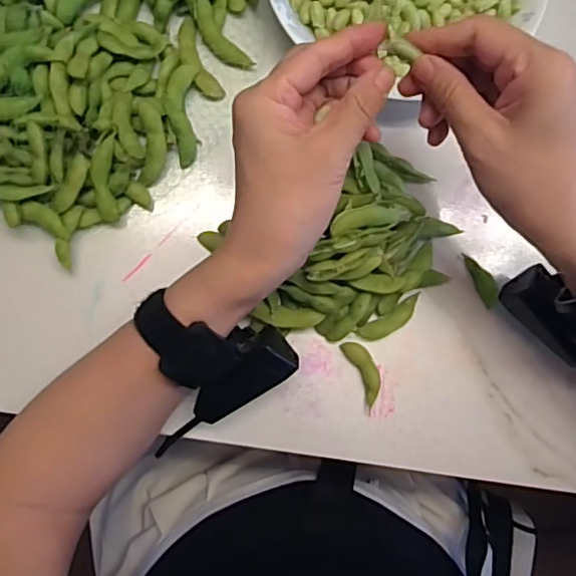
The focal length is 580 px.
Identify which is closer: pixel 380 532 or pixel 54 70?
pixel 54 70

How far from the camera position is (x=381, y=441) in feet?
1.33

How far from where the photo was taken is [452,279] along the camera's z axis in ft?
1.35

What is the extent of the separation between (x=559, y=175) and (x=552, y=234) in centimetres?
3.0

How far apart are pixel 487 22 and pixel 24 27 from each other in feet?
0.94

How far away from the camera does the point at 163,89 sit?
1.314 ft

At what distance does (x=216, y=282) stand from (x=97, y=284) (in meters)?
0.14

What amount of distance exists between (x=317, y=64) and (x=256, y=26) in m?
0.16

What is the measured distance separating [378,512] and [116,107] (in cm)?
38.7

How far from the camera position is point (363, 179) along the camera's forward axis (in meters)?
0.39

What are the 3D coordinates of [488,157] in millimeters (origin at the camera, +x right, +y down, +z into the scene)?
(99, -65, 286)

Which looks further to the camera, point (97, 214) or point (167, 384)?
point (97, 214)

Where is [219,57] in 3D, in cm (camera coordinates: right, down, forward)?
(-5.0, -16.7, 41.9)

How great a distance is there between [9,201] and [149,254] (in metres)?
0.10

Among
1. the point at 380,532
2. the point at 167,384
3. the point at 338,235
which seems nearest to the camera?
the point at 167,384

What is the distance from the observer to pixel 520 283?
385mm

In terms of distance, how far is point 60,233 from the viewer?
0.38 metres

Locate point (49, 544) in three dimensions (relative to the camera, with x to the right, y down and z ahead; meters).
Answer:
(-0.130, 0.140, 0.316)

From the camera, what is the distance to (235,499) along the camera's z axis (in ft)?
1.68

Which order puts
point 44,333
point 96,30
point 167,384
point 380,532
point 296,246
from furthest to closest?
point 44,333 > point 380,532 > point 96,30 > point 167,384 > point 296,246

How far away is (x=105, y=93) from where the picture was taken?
39.4 centimetres

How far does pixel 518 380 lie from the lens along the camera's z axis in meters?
0.42

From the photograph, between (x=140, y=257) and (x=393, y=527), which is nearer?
(x=140, y=257)
